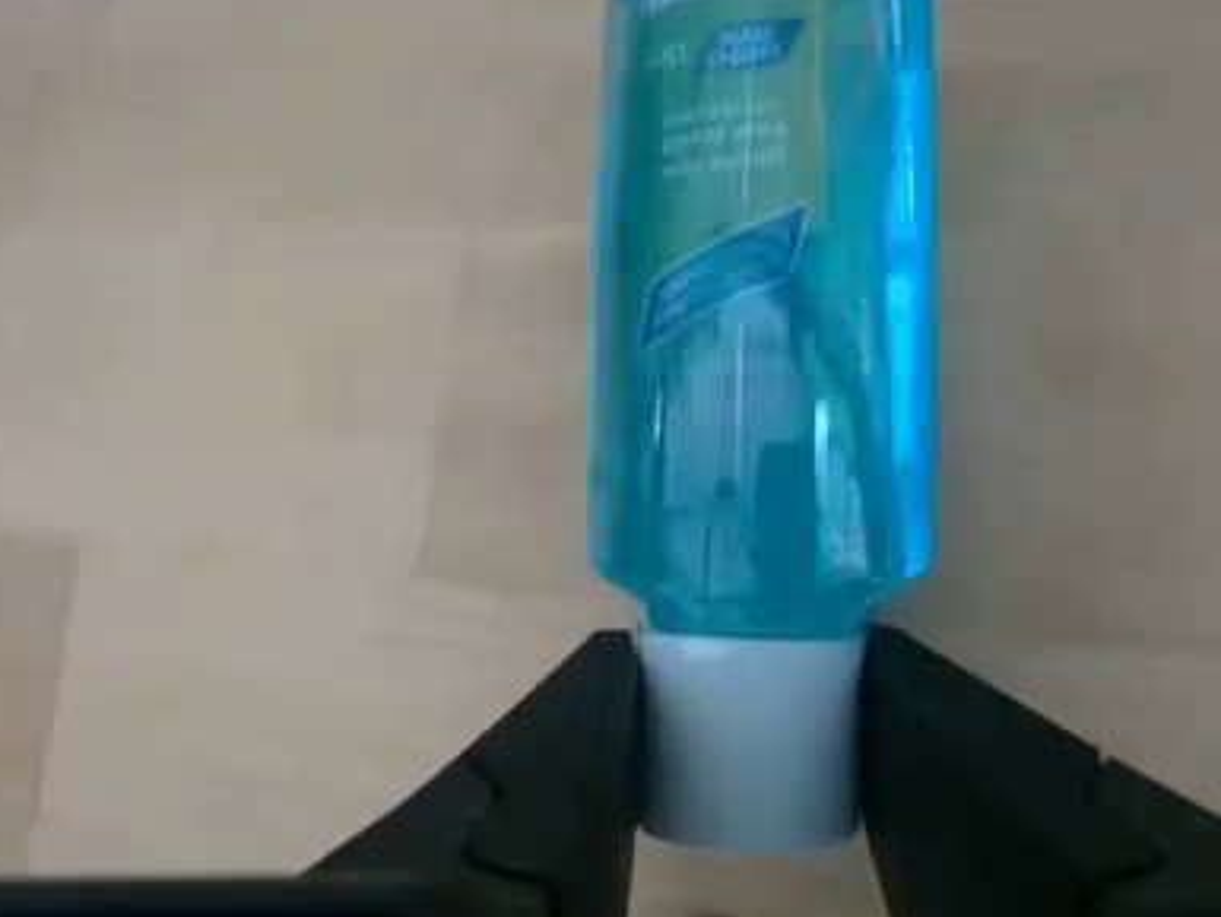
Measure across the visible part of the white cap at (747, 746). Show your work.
Actual size ≈ 1.9 cm
Opposite edges: (745, 852), (750, 639)
Size in the image = √((750 − 745)² + (852 − 639)²) = 213 px
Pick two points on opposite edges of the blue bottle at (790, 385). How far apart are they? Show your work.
Actual size ≈ 3.2 cm
Opposite edges: (591, 385), (933, 385)
Size in the image = 933 − 591 = 342 px
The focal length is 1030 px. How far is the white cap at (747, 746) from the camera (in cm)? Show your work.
Distance = focal length × actual size / size in the image = 1030 × 1.9 / 213 = 9.2 cm
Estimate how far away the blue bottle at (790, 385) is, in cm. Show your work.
Distance = focal length × actual size / size in the image = 1030 × 3.2 / 342 = 9.6 cm
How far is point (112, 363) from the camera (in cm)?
14.4
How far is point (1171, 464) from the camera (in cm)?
10.8
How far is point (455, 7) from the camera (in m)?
0.139
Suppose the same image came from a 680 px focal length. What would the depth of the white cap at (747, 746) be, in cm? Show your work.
Distance = focal length × actual size / size in the image = 680 × 1.9 / 213 = 6.1 cm
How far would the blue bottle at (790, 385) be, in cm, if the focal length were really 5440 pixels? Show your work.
Distance = focal length × actual size / size in the image = 5440 × 3.2 / 342 = 50.9 cm
